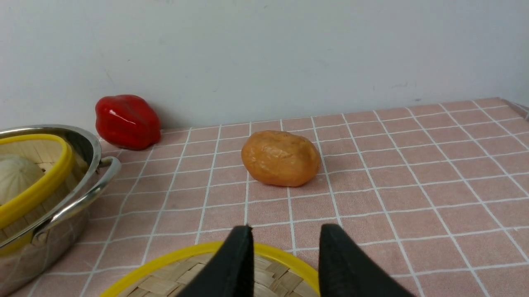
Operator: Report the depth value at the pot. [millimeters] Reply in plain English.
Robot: Approximately 290mm.
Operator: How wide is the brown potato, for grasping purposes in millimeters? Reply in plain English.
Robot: It measures about 56mm.
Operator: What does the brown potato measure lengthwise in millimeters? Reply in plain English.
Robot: That's around 84mm.
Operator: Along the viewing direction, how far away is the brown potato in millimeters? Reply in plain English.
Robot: 368mm, roughly.
